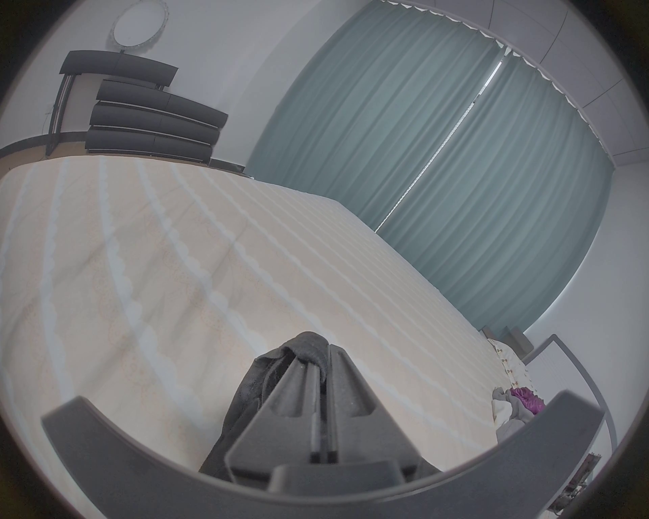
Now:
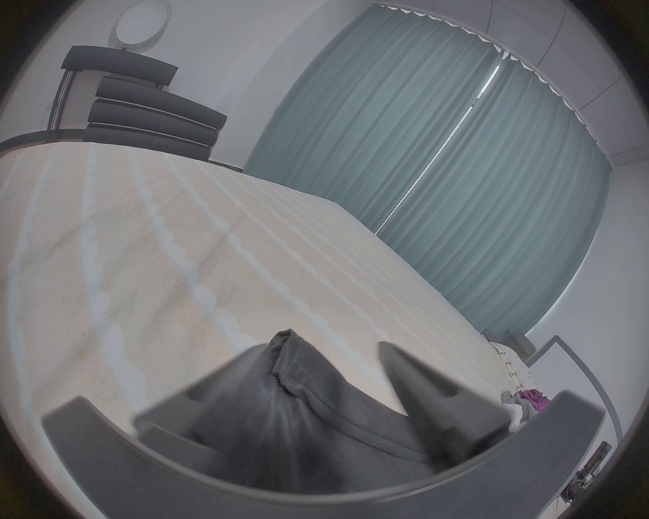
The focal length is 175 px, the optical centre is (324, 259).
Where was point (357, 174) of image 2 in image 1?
[358, 171]
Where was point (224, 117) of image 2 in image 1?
[225, 115]
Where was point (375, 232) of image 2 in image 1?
[376, 230]
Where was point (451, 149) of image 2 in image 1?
[451, 146]
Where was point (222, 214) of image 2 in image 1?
[228, 224]
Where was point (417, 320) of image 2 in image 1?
[409, 317]
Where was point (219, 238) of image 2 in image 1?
[227, 248]
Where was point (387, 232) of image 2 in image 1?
[387, 229]
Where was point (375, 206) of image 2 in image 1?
[376, 204]
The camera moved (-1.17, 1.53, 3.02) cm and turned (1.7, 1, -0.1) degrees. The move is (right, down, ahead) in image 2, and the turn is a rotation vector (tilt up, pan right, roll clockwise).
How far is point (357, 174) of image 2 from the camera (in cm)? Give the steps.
In image 1: (358, 171)
Lens distortion: too large to triangulate
Depth by eye: about 135.1 cm
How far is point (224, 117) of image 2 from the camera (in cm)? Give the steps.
In image 1: (225, 115)
Lens distortion: too large to triangulate
Depth by eye: about 122.0 cm
